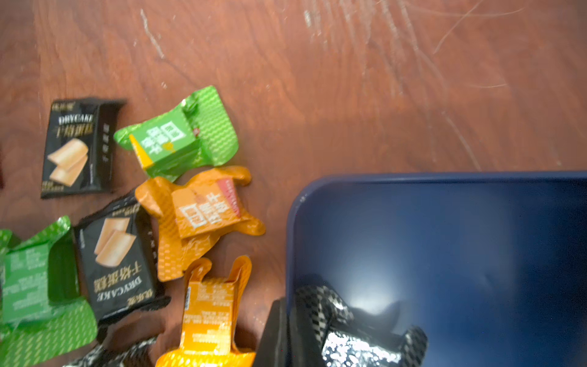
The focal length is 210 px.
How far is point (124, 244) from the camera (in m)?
0.147
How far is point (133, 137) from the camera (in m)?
0.156
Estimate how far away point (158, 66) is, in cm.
18.5
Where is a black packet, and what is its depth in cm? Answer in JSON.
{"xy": [82, 120], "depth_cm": 16.2}
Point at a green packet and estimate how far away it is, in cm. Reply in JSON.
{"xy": [188, 138], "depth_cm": 15.7}
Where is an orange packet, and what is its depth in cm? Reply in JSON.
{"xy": [198, 210], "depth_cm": 14.3}
